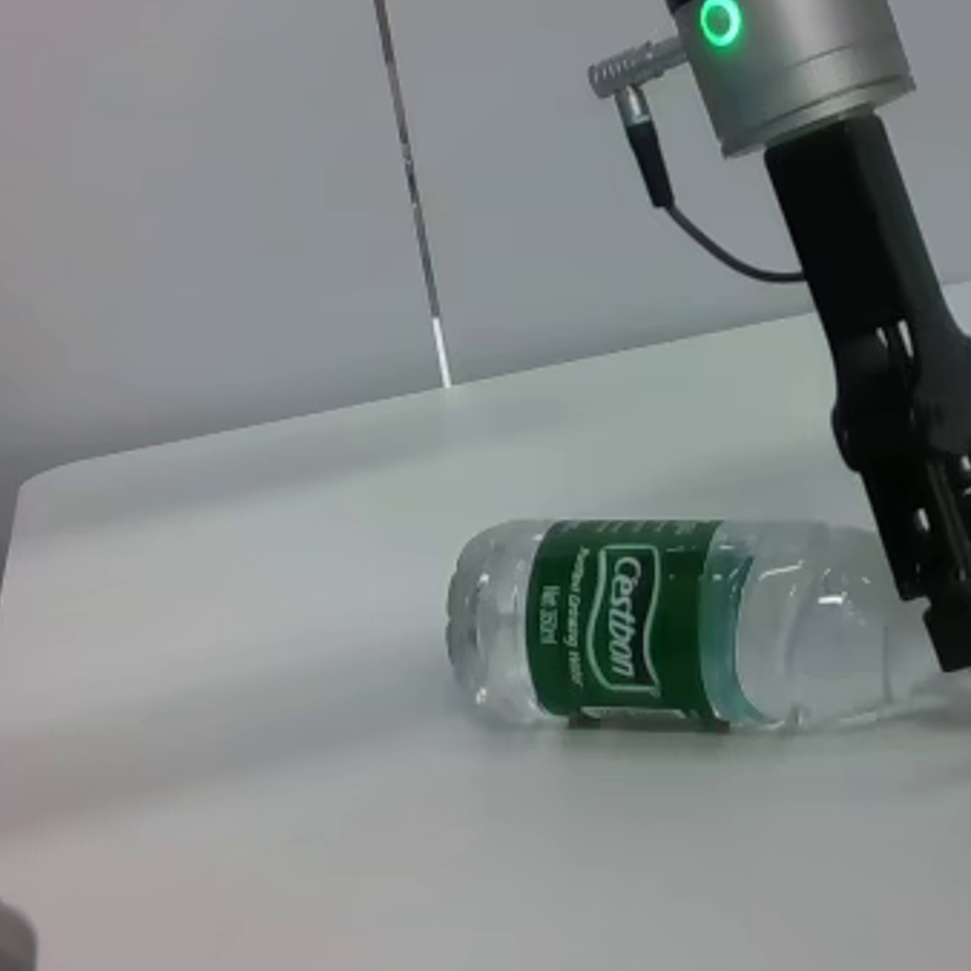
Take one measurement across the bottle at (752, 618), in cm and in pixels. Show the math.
Actual size ≈ 5.9 cm
Opposite edges: (750, 728), (754, 524)
Size in pixels = √((754 − 750)² + (728 − 524)²) = 204 px
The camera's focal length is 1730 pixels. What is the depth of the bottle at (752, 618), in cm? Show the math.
Depth = focal length × actual size ÷ size in pixels = 1730 × 5.9 ÷ 204 = 50.0 cm
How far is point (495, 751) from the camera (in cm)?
52.2
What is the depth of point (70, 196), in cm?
85.8
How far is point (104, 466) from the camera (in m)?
0.853
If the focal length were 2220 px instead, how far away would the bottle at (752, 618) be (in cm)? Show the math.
Depth = focal length × actual size ÷ size in pixels = 2220 × 5.9 ÷ 204 = 64.2 cm
